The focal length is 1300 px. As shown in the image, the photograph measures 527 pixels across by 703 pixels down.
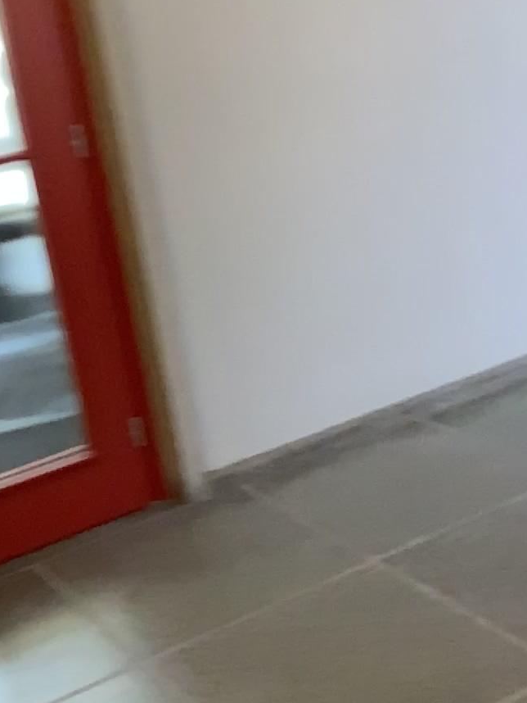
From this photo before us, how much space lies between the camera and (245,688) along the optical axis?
2.88 metres

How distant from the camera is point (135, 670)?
302 centimetres

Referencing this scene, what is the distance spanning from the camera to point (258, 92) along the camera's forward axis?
377 cm

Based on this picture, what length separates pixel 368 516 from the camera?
3.61 metres

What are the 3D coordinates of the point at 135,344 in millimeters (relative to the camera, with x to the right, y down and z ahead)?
(-372, -19, 3771)

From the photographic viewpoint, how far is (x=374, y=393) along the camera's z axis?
4217mm

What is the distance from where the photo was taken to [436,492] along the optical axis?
145 inches

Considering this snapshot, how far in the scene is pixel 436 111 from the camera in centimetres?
412

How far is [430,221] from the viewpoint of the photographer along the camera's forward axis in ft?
13.7

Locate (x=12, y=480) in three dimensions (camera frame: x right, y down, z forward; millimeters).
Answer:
(-712, 365, 3669)

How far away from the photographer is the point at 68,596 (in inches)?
134

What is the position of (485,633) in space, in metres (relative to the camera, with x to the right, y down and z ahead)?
(0.50, 0.64, 2.95)
